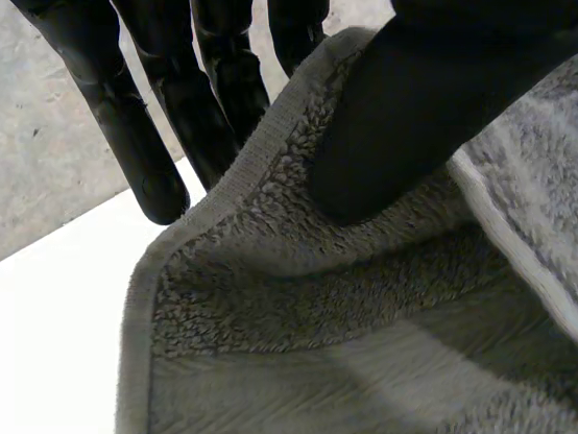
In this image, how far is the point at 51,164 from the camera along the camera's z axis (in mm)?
440

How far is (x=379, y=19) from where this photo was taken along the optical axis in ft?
2.082

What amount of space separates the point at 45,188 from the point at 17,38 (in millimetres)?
154

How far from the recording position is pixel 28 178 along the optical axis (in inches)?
16.97

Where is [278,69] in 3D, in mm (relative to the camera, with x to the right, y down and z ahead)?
(-15, -203, 560)

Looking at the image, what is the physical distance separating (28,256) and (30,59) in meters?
0.203

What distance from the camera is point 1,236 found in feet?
1.402

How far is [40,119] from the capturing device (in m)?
0.427

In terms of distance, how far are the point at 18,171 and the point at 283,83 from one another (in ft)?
1.120

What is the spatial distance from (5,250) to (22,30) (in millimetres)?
229

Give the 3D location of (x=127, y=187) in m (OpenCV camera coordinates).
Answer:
(-0.192, -0.035, 0.483)

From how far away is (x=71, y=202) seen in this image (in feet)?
1.495

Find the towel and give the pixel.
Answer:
(365, 356)

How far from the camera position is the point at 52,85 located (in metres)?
0.427

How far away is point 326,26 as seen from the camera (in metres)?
0.588
